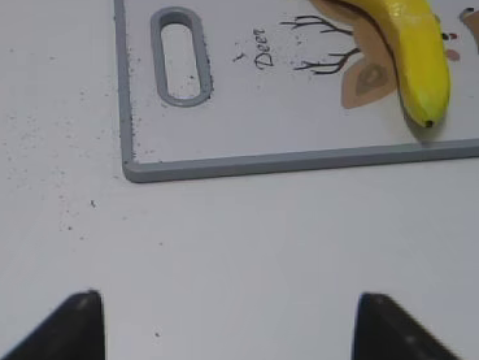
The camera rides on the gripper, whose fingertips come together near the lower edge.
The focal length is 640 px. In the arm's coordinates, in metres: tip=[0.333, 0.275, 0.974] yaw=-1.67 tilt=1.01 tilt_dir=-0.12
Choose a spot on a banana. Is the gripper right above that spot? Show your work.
Banana: at (396, 11)
Going straight down, the gripper lands: below the picture
Error right in the picture: about 0.134 m
Error up in the picture: about 0.336 m
Picture right, in the arm's axes = (cos(yaw), sin(yaw)) = (cos(-1.67), sin(-1.67)) = (-0.099, -0.995)
Picture up, in the arm's axes = (-sin(yaw), cos(yaw)) = (0.995, -0.099)
Move = error right * picture right + error up * picture up = 0.134 * (-0.099, -0.995) + 0.336 * (0.995, -0.099) = (0.321, -0.167) m
Goal = tip + move = (0.333, 0.275) + (0.321, -0.167) = (0.654, 0.108) m
Distance to move = sqrt(0.321^2 + (-0.167)^2) = 0.362 m
Lined up (within 0.02 m)? 0.362 >= 0.02, so no
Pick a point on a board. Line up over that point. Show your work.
Board: at (227, 125)
Going straight down, the gripper lands: below the picture
Error right in the picture: about 0.011 m
Error up in the picture: about 0.247 m
Picture right, in the arm's axes = (cos(yaw), sin(yaw)) = (cos(-1.67), sin(-1.67)) = (-0.099, -0.995)
Picture up, in the arm's axes = (-sin(yaw), cos(yaw)) = (0.995, -0.099)
Move = error right * picture right + error up * picture up = 0.011 * (-0.099, -0.995) + 0.247 * (0.995, -0.099) = (0.245, -0.035) m
Goal = tip + move = (0.333, 0.275) + (0.245, -0.035) = (0.578, 0.240) m
Distance to move = sqrt(0.245^2 + (-0.035)^2) = 0.247 m
Lined up already (within 0.02 m)? 0.247 >= 0.02, so no
